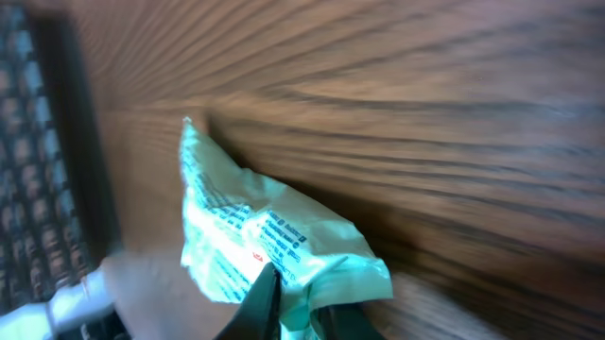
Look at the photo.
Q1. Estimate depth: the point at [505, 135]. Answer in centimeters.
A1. 6.7 cm

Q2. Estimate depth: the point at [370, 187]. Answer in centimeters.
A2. 9.6 cm

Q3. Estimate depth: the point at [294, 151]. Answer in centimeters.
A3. 11.8 cm

